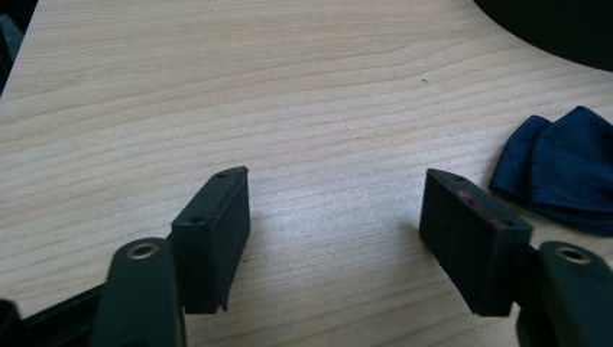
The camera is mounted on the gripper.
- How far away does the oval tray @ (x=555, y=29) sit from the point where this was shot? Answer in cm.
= 14.6
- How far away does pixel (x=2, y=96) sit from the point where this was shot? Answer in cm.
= 13.5
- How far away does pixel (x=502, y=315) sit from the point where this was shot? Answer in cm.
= 6.8
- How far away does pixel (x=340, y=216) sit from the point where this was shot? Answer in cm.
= 11.0
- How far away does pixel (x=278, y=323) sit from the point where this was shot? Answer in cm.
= 9.3
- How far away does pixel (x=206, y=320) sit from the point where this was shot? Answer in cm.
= 9.3
